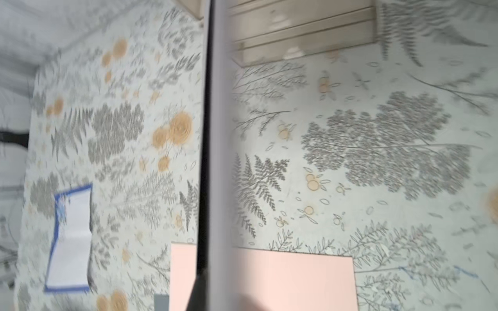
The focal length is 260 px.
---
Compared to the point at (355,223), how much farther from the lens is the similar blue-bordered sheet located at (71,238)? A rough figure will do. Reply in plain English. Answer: The distance from the camera to the similar blue-bordered sheet located at (71,238) minus the distance to the point at (355,223) comes out to 18 centimetres.
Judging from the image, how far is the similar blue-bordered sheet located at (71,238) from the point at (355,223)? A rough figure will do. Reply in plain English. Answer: In the real scene, the similar blue-bordered sheet located at (71,238) and the point at (355,223) are separated by 47 centimetres, point to point.
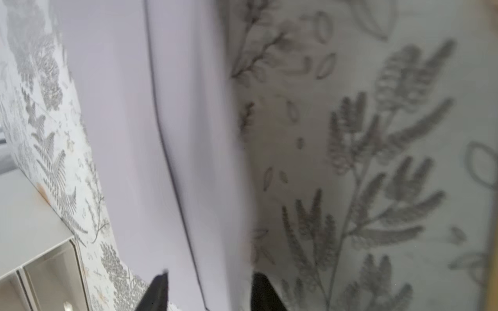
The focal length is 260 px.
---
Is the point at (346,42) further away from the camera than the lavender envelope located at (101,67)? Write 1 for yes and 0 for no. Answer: 0
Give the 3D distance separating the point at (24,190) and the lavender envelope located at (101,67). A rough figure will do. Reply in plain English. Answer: Measured point to point, the point at (24,190) and the lavender envelope located at (101,67) are 28 centimetres apart.
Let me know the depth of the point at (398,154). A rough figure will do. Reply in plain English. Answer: Seen from the camera, the point at (398,154) lies at a depth of 7 centimetres.
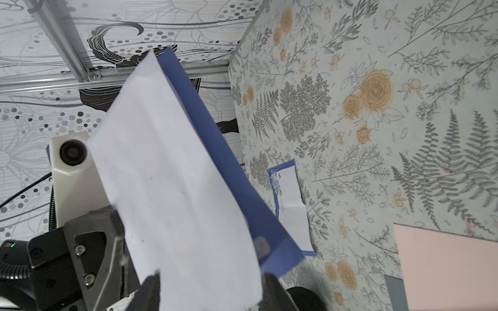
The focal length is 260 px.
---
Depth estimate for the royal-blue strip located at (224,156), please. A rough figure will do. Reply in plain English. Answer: The royal-blue strip located at (224,156) sits 12 centimetres from the camera.
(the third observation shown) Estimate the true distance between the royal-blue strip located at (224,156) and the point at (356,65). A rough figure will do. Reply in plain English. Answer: The royal-blue strip located at (224,156) and the point at (356,65) are 30 centimetres apart.
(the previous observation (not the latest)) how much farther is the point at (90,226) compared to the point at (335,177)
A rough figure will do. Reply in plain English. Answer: Relative to the point at (335,177), the point at (90,226) is further back by 14 centimetres.
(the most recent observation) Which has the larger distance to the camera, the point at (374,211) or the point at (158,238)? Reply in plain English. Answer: For the point at (374,211) versus the point at (158,238), the deeper object is the point at (374,211).
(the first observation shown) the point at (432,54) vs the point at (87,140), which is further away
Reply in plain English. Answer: Between the point at (432,54) and the point at (87,140), the greater distance from the camera belongs to the point at (87,140).
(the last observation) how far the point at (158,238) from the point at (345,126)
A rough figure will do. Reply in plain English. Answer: Going straight from the point at (158,238) to the point at (345,126) covers 32 centimetres.
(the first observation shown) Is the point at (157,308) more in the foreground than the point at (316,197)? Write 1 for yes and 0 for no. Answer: 0
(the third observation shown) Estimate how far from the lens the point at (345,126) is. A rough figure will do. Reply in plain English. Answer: The distance between the camera and the point at (345,126) comes out to 39 centimetres.
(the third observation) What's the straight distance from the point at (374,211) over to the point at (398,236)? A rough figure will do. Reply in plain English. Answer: The 3D distance between the point at (374,211) and the point at (398,236) comes to 4 centimetres.
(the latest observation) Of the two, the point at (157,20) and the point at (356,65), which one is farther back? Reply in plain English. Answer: Ranking the point at (157,20) and the point at (356,65) by depth, the farther comes out as the point at (157,20).
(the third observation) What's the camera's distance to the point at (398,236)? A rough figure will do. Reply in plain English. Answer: Relative to the camera, the point at (398,236) sits at a depth of 34 centimetres.
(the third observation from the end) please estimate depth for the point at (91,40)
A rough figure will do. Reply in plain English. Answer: Along the camera's viewing axis, the point at (91,40) is 50 centimetres out.
